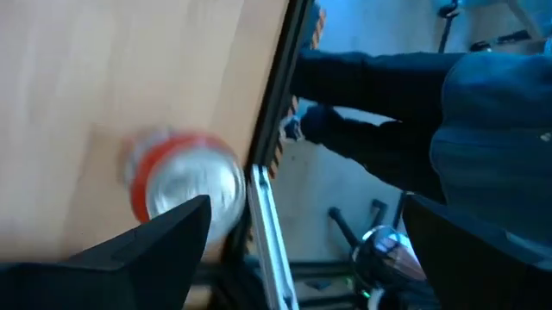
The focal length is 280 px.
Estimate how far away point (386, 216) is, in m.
1.773
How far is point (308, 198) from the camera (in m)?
1.391
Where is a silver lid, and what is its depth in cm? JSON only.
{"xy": [202, 171], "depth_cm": 15.3}
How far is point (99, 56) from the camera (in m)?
0.217
